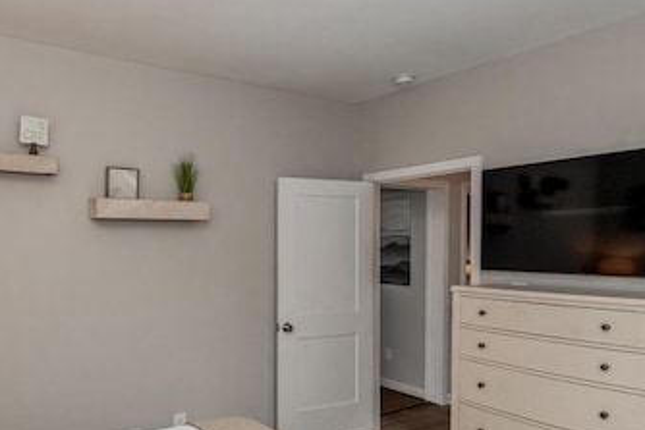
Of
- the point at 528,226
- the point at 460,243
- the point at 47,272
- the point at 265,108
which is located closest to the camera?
the point at 47,272

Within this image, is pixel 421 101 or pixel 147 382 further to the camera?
pixel 421 101

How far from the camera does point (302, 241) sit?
3.76 meters

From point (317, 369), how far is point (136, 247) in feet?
5.24

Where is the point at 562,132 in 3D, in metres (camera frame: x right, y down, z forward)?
(1.23, -0.42, 3.19)

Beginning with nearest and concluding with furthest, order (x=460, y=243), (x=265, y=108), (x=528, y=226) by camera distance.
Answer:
(x=528, y=226)
(x=265, y=108)
(x=460, y=243)

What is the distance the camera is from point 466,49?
3300 millimetres

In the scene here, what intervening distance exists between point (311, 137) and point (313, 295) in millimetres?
1178

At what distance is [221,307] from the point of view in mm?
3411

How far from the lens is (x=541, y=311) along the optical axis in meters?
2.71

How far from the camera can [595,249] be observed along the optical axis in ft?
9.59

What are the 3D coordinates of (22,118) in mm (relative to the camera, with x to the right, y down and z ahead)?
(-1625, -529, 2619)

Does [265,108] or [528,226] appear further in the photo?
[265,108]

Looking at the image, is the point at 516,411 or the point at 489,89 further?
the point at 489,89

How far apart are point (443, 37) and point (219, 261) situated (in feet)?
6.02

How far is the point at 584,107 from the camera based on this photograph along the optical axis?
10.3ft

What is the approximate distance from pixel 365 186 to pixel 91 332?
2.25m

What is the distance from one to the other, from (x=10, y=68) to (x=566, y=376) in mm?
3175

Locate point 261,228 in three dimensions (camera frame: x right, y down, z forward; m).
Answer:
(-0.45, 0.10, 3.66)

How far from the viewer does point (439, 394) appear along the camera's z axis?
5.04 metres

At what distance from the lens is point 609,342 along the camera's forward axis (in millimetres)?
2492

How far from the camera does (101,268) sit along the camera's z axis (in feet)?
9.49

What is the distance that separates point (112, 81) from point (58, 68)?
0.32m
